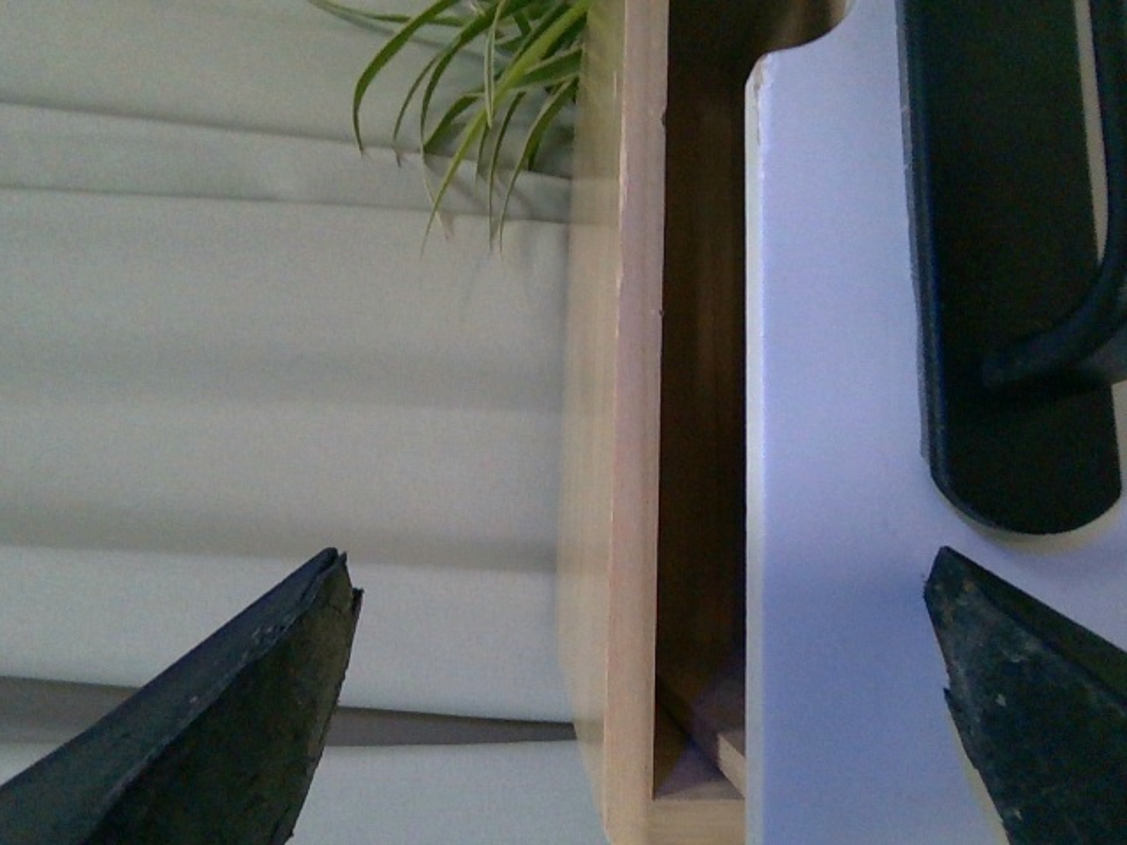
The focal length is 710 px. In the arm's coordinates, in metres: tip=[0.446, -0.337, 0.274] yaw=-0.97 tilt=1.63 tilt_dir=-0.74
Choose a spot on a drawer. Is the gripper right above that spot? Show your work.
Drawer: at (828, 458)
Going straight down, the gripper lands at: (798, 571)
Gap right in the image ≈ 0.012 m
Gap up in the image ≈ -0.011 m, ignoring height (the point only appears above the landing spot because of the viewpoint)
Image right, in the arm's axes = (cos(yaw), sin(yaw)) = (cos(-0.97), sin(-0.97)) = (0.565, -0.825)
Image up, in the arm's axes = (-sin(yaw), cos(yaw)) = (0.825, 0.565)
Move = gap right × image right + gap up × image up = 0.012 × (0.565, -0.825) + (-0.011) × (0.825, 0.565) = (-0.002, -0.016) m
Target = tip + move = (0.446, -0.337) + (-0.002, -0.016) = (0.444, -0.353) m
Distance to move = √((-0.002)² + (-0.016)²) = 0.016 m
Lined up (within 0.02 m)? 0.016 < 0.02, so yes
